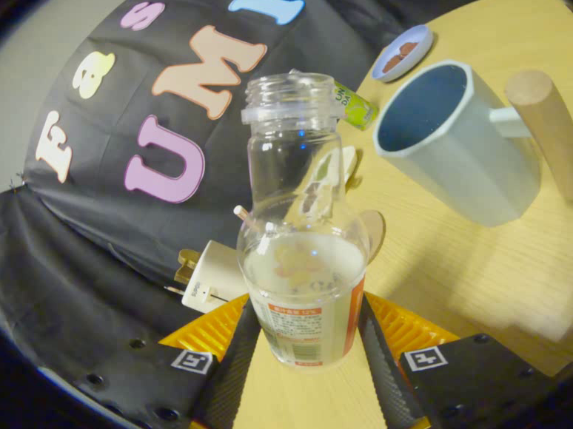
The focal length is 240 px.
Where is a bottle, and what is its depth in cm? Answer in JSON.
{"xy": [301, 237], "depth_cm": 9.4}
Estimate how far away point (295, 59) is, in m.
0.667
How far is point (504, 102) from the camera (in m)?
0.184
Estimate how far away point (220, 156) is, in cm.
72.1
